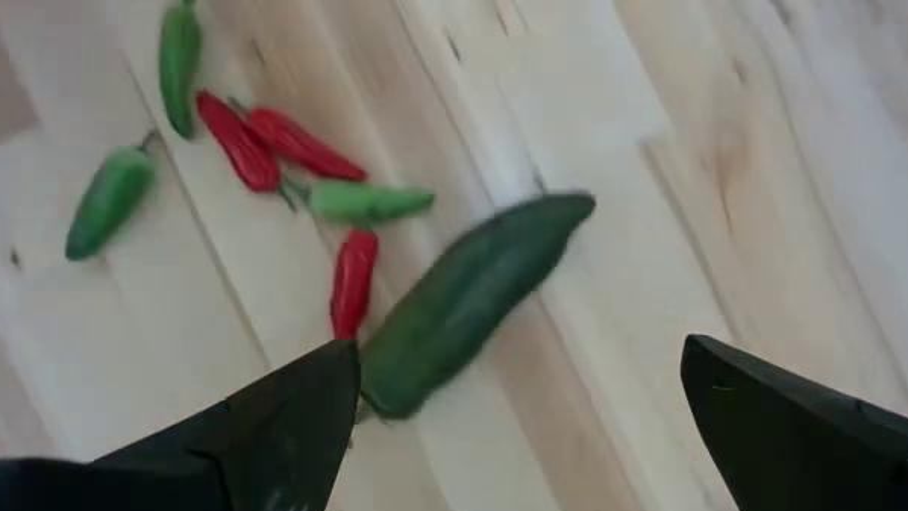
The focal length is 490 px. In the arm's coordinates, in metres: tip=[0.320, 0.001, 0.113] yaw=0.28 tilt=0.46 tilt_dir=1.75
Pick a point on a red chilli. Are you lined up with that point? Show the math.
Red chilli: pixel (350, 281)
Going straight down, the gripper lands at: (492, 343)
Offset right in the picture ≈ -0.061 m
Offset up in the picture ≈ 0.026 m
Picture right, in the arm's axes = (cos(yaw), sin(yaw)) = (cos(0.28), sin(0.28)) = (0.961, 0.276)
Picture up, in the arm's axes = (-sin(yaw), cos(yaw)) = (-0.276, 0.961)
Move = offset right * picture right + offset up * picture up = -0.061 * (0.961, 0.276) + 0.026 * (-0.276, 0.961) = (-0.066, 0.008) m
New position = tip + move = (0.320, 0.001) + (-0.066, 0.008) = (0.254, 0.009) m
Distance to move = sqrt((-0.066)^2 + 0.008^2) = 0.066 m
Lined up (within 0.02 m)? 0.066 >= 0.02, so no
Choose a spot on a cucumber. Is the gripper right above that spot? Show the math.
Cucumber: pixel (470, 300)
Going straight down, the gripper lands at: (492, 343)
Offset right in the picture ≈ -0.010 m
Offset up in the picture ≈ 0.017 m
Picture right, in the arm's axes = (cos(yaw), sin(yaw)) = (cos(0.28), sin(0.28)) = (0.961, 0.276)
Picture up, in the arm's axes = (-sin(yaw), cos(yaw)) = (-0.276, 0.961)
Move = offset right * picture right + offset up * picture up = -0.010 * (0.961, 0.276) + 0.017 * (-0.276, 0.961) = (-0.014, 0.014) m
New position = tip + move = (0.320, 0.001) + (-0.014, 0.014) = (0.306, 0.015) m
Distance to move = sqrt((-0.014)^2 + 0.014^2) = 0.01980 m
Lined up (within 0.02 m)? 0.01980 < 0.02, so yes
